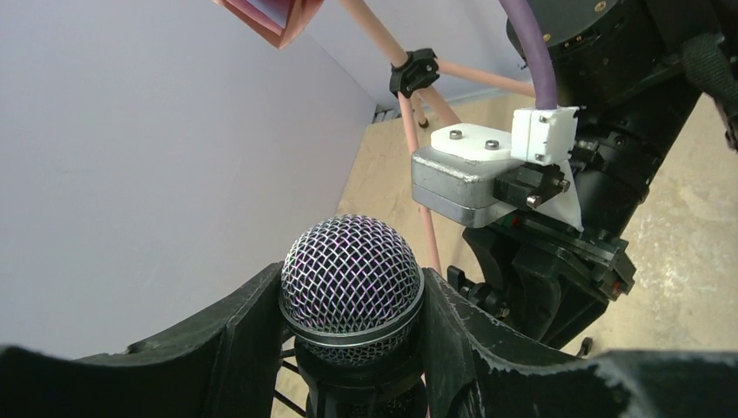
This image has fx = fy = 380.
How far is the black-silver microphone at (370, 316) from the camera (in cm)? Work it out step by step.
Actual size ~ 4.4 cm
Opposite edges: (286, 318), (418, 315)
Apparent size = sqrt((418 - 286)**2 + (318 - 315)**2) = 132 px
Depth = focal length * actual size / apparent size = 380 * 4.4 / 132 = 12.7 cm
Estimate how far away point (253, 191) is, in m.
0.683
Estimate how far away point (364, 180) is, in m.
0.800
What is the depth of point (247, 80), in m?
0.672
